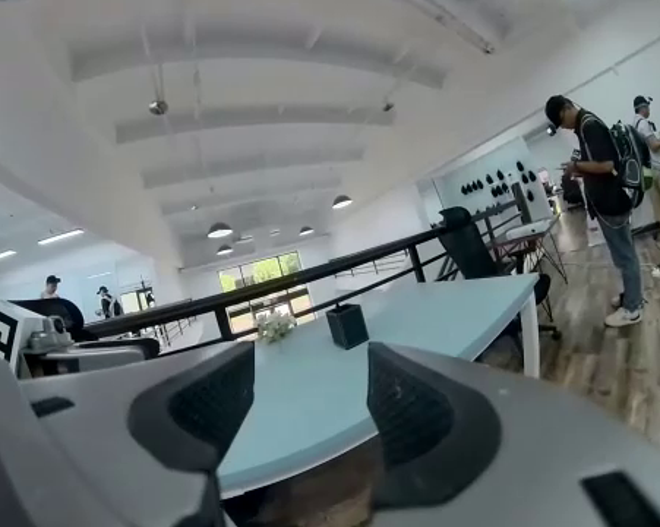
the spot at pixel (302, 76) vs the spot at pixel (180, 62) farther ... The spot at pixel (302, 76)
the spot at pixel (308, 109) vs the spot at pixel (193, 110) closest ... The spot at pixel (193, 110)
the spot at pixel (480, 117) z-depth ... 3.23 meters
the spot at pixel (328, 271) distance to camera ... 1.36 meters
